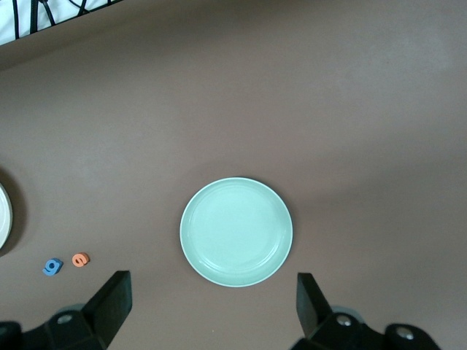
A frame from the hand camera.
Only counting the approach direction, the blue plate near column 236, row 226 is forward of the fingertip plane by thirty-five centimetres.
